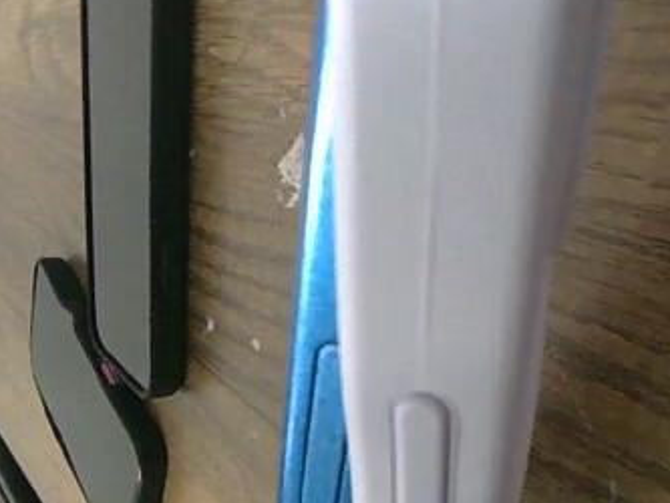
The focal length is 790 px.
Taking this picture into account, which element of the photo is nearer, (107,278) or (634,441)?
(634,441)

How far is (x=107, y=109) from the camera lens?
0.999ft

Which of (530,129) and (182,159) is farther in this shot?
(182,159)

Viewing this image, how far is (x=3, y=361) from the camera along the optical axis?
1.882 ft

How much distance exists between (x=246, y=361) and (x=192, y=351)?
43 mm

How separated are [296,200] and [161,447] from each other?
14.7 cm

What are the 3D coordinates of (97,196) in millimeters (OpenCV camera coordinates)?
(-91, -21, 325)

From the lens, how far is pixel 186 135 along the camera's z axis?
0.898 ft

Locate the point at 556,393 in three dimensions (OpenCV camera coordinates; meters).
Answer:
(0.041, 0.026, 0.141)

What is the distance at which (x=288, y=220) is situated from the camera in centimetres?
22.2

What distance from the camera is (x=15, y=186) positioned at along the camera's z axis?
0.494m

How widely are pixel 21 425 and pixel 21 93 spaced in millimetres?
221

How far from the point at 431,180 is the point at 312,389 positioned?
0.067ft

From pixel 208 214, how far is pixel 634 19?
170mm

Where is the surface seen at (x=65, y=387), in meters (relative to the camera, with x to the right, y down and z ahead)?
(-0.127, 0.065, 0.387)

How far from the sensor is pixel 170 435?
314mm

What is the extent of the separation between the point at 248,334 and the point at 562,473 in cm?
13.0

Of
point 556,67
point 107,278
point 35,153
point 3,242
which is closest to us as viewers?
point 556,67

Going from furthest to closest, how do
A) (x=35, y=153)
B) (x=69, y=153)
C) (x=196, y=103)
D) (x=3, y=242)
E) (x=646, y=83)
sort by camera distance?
(x=3, y=242)
(x=35, y=153)
(x=69, y=153)
(x=196, y=103)
(x=646, y=83)

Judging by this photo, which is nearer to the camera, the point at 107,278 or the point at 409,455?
the point at 409,455

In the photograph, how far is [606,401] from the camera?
131 mm

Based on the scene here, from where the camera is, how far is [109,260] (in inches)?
12.58

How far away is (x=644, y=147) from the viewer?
0.123 metres
